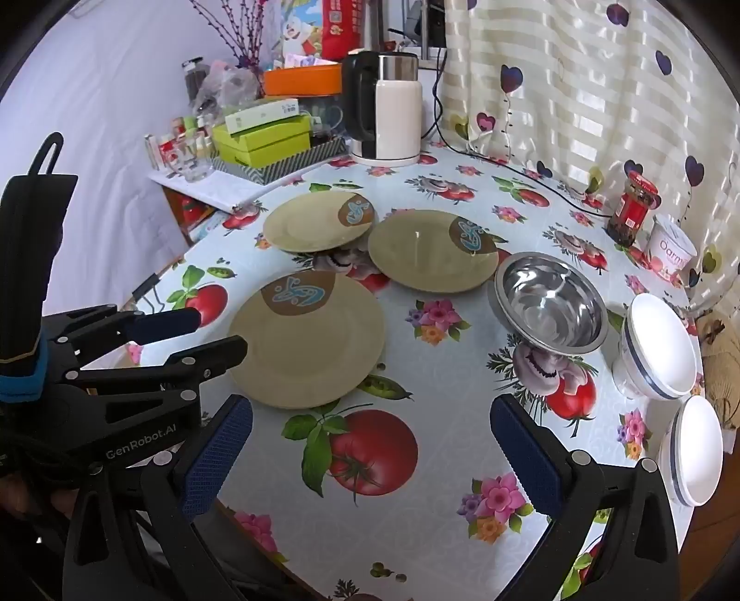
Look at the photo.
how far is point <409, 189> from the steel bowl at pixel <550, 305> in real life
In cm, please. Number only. 28.7
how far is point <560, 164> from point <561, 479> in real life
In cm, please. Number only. 64.8
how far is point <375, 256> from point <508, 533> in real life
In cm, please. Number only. 28.6
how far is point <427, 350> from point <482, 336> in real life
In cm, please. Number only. 5.6
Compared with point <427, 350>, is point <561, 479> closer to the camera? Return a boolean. true
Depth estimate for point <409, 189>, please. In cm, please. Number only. 42.9
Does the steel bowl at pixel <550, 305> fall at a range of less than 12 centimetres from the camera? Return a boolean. false
